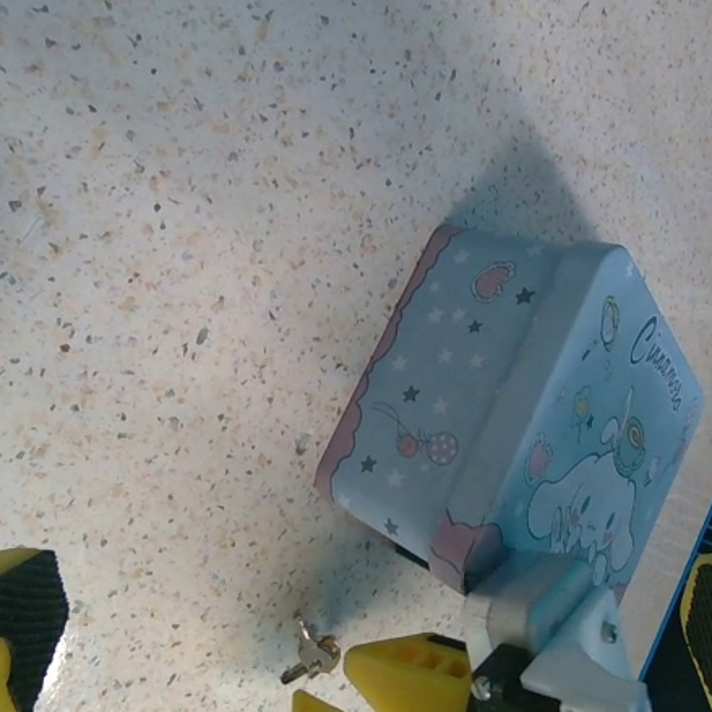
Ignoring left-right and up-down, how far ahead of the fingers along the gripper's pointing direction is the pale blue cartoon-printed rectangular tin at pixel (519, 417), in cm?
10.5
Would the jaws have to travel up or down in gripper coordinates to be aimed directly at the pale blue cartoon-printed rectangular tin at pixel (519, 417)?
down
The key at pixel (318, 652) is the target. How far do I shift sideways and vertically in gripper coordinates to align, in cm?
left by 2.1 and down by 16.6
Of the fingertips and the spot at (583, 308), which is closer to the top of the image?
the spot at (583, 308)
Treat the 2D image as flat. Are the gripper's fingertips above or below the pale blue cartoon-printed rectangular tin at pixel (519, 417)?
below
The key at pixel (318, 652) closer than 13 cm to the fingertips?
no
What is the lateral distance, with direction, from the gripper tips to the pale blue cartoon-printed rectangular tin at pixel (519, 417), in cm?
right by 4.8
